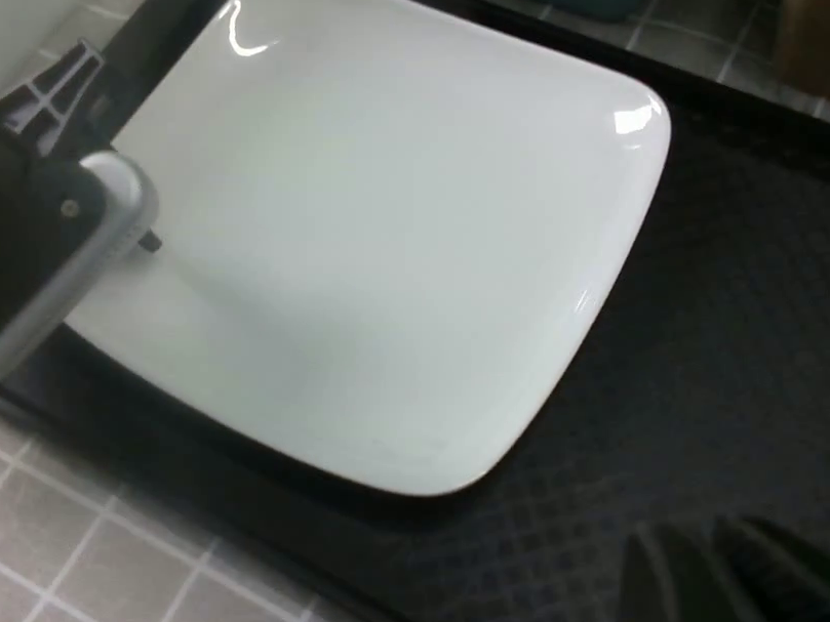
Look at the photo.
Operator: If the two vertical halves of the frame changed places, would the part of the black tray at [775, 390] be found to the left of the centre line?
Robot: yes
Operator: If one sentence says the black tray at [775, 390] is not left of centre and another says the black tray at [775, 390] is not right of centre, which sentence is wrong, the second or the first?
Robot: the second
